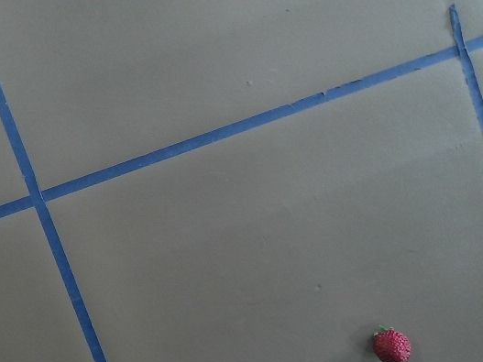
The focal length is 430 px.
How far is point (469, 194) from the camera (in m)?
0.388
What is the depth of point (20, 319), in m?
0.368
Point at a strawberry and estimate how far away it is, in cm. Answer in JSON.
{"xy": [392, 347], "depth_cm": 36.4}
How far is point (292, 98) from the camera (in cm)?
37.5
